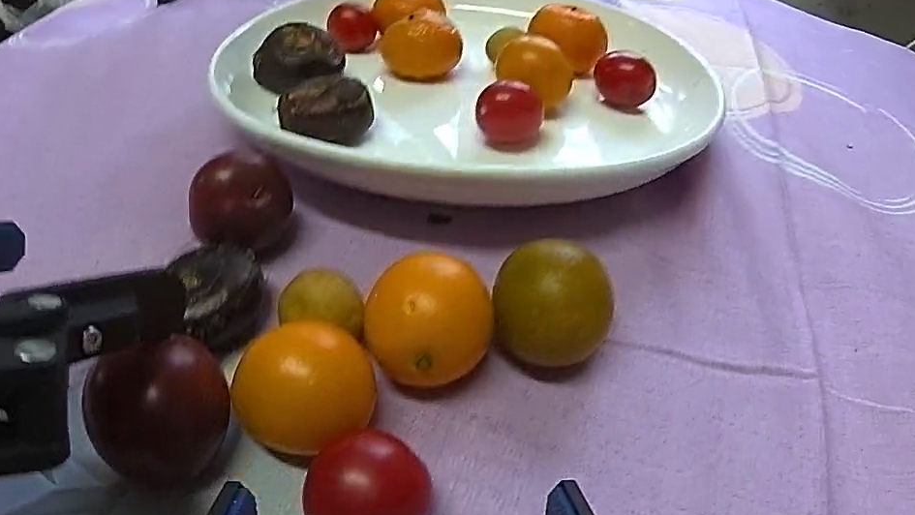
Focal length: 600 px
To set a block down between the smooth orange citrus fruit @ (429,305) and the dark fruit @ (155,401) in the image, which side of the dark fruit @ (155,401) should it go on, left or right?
Right
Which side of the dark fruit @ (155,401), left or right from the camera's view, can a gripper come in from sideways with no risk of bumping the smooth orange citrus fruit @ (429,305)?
Left
